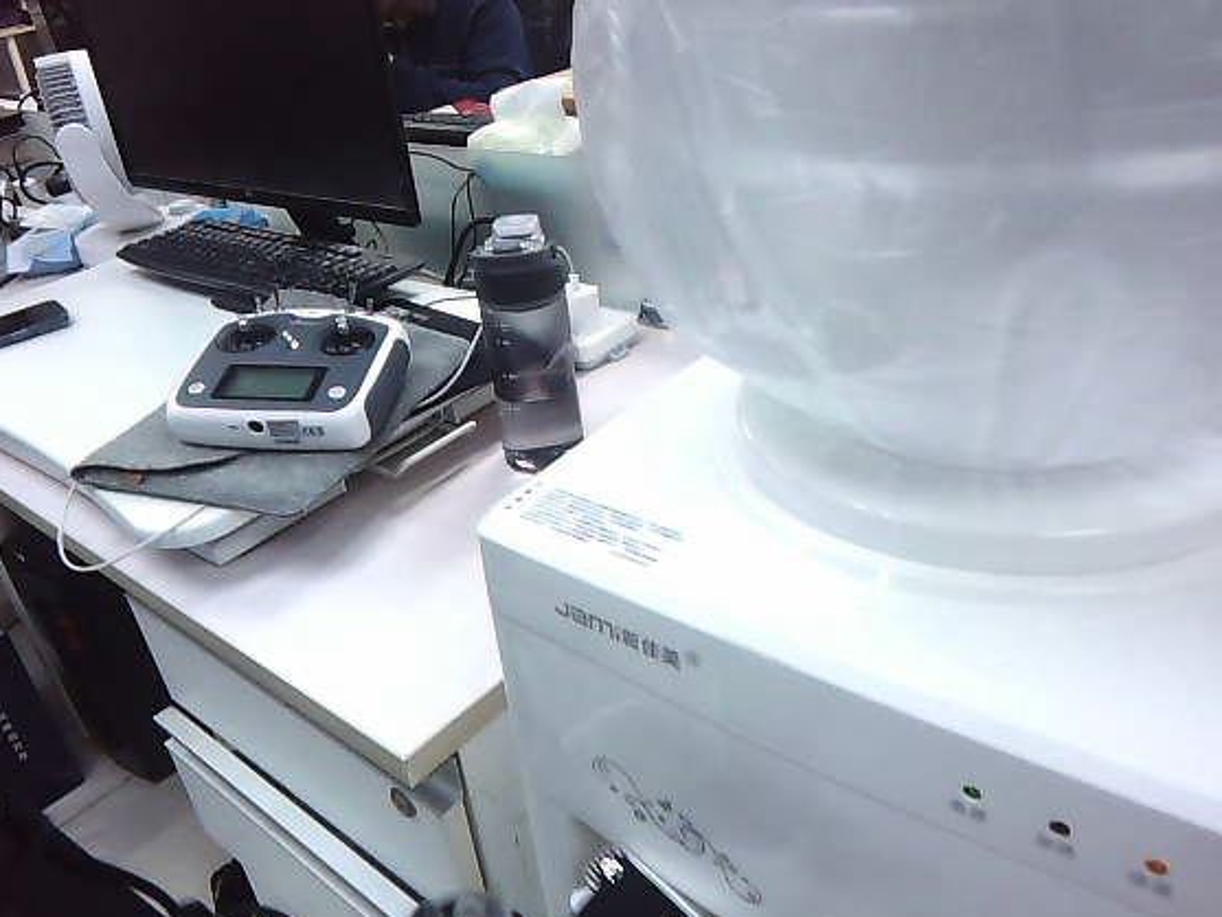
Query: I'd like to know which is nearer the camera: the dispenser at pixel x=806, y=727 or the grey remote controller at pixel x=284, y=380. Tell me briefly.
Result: The dispenser sits closer.
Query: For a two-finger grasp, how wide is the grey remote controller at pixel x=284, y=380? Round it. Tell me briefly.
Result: Probably around 18 centimetres.
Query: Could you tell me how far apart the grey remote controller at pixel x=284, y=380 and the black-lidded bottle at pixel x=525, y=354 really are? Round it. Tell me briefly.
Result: It's about 19 centimetres.
